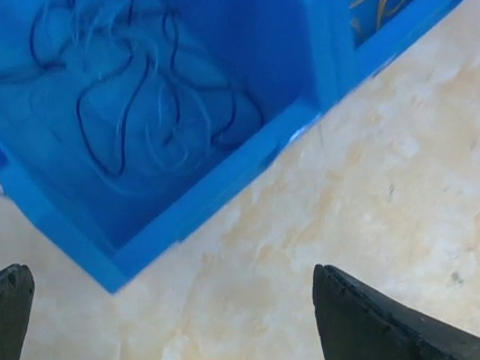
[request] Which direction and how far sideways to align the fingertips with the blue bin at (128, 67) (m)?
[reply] left 0.03
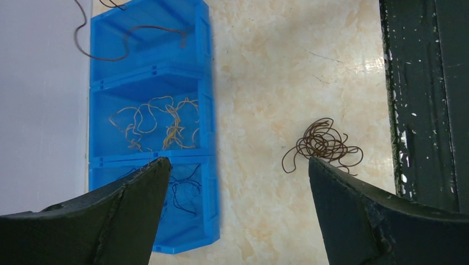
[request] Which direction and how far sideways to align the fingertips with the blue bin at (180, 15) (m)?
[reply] left 0.12
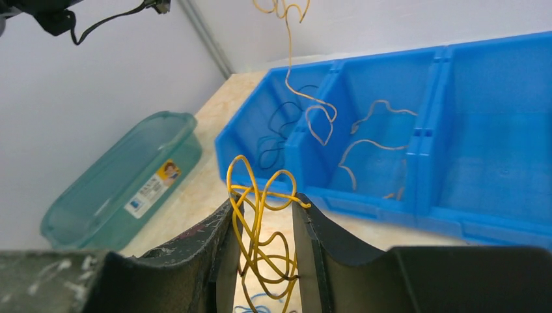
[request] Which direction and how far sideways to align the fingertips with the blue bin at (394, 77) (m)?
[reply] right 0.19
